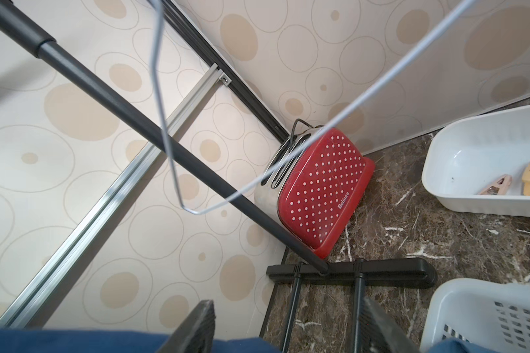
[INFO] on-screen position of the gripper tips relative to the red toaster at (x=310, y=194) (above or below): below
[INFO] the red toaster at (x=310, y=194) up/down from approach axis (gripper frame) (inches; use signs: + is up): -6
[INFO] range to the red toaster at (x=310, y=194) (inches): 19
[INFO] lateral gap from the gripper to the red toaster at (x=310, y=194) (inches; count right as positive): 2
